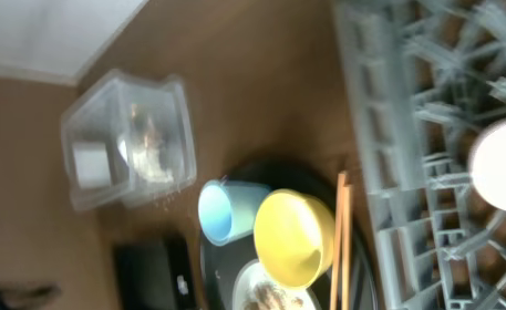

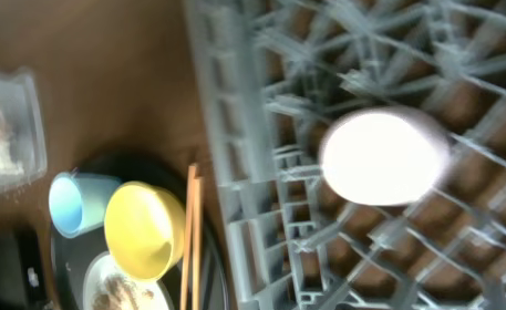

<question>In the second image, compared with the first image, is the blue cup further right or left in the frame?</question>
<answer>left</answer>
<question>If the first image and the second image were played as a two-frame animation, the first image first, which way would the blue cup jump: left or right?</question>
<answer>left</answer>
